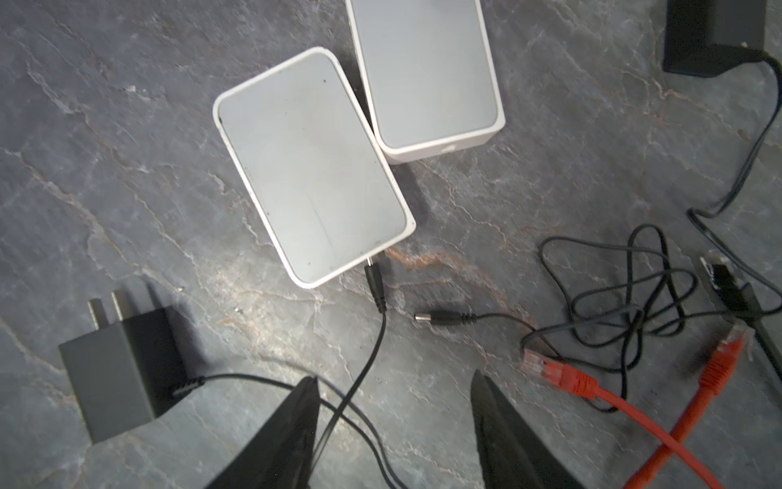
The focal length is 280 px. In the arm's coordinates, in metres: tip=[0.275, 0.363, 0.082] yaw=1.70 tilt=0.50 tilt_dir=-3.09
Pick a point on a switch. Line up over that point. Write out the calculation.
Switch: at (312, 170)
Going straight down, the gripper lands at: (386, 329)
Offset right in the image ~ -0.039 m
Offset up in the image ~ 0.084 m
Image right, in the arm's axes = (cos(yaw), sin(yaw)) = (cos(1.70), sin(1.70)) = (-0.129, 0.992)
Image up, in the arm's axes = (-sin(yaw), cos(yaw)) = (-0.992, -0.129)
Move = offset right * image right + offset up * image up = -0.039 * (-0.129, 0.992) + 0.084 * (-0.992, -0.129) = (-0.078, -0.050) m
Goal = tip + move = (0.275, 0.363) + (-0.078, -0.050) = (0.197, 0.313) m
Length of the move = sqrt((-0.078)**2 + (-0.050)**2) = 0.093 m
Lined up before the move (within 0.02 m)? 0.093 >= 0.02, so no
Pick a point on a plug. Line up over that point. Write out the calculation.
Plug: at (375, 284)
Going straight down, the gripper lands at: (386, 329)
Offset right in the image ~ -0.007 m
Offset up in the image ~ 0.026 m
Image right, in the arm's axes = (cos(yaw), sin(yaw)) = (cos(1.70), sin(1.70)) = (-0.129, 0.992)
Image up, in the arm's axes = (-sin(yaw), cos(yaw)) = (-0.992, -0.129)
Move = offset right * image right + offset up * image up = -0.007 * (-0.129, 0.992) + 0.026 * (-0.992, -0.129) = (-0.025, -0.010) m
Goal = tip + move = (0.275, 0.363) + (-0.025, -0.010) = (0.250, 0.353) m
Length of the move = sqrt((-0.025)**2 + (-0.010)**2) = 0.027 m
Lined up before the move (within 0.02 m)? 0.027 >= 0.02, so no
